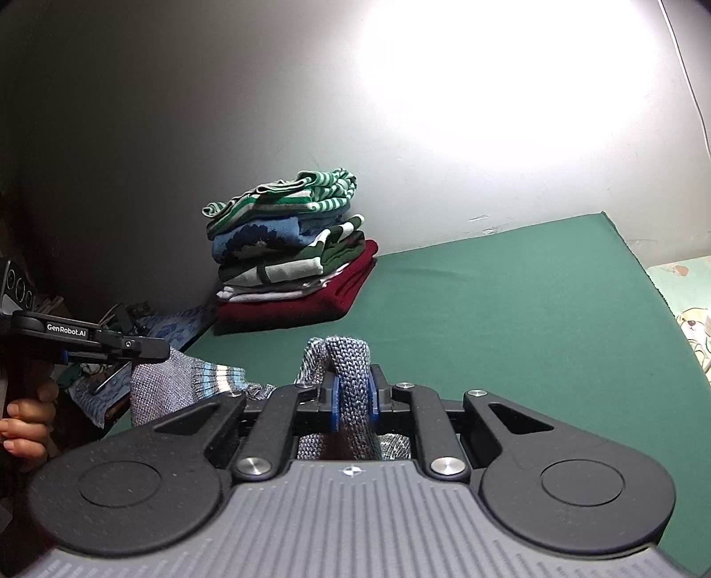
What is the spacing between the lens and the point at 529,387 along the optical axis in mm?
259

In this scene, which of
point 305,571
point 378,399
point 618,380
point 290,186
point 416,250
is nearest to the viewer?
point 305,571

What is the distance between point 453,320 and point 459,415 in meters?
0.325

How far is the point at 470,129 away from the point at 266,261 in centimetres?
41.9

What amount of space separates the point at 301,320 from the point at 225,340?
17.5 cm

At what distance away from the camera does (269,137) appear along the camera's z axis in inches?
25.03

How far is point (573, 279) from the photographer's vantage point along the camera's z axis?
36.2 centimetres

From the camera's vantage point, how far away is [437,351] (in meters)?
0.358

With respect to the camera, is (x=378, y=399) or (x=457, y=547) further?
(x=378, y=399)

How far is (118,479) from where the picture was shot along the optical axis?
0.042m

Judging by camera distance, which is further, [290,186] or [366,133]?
[366,133]

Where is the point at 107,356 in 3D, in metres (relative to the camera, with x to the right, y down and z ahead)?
(-0.191, 0.053, 0.201)

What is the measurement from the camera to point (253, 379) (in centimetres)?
43.6

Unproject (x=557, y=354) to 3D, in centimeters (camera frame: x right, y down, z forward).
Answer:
(19.9, 6.4, 27.6)

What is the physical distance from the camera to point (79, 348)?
0.183 m

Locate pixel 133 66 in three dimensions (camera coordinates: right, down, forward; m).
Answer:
(-0.633, -0.639, 0.631)

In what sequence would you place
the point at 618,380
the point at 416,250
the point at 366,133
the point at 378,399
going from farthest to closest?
the point at 416,250 > the point at 366,133 > the point at 618,380 > the point at 378,399

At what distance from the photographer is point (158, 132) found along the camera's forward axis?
712mm

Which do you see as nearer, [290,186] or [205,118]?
[290,186]

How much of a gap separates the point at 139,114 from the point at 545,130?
3.287 ft

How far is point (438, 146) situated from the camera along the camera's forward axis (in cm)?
54.4

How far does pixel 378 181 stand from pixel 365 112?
0.137 metres

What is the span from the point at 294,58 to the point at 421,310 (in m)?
0.535
